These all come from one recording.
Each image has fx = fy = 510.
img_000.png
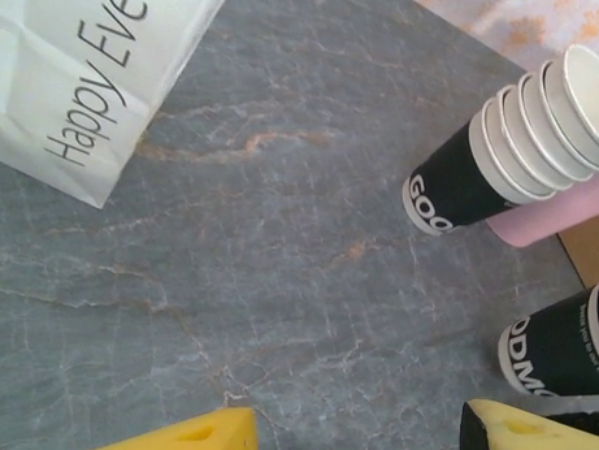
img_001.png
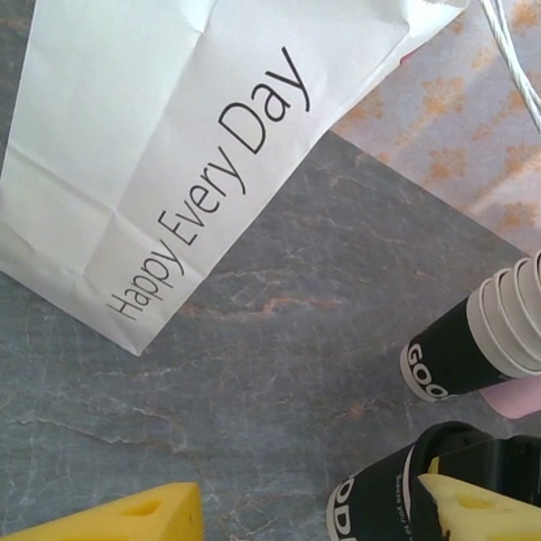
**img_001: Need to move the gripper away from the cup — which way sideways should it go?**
left

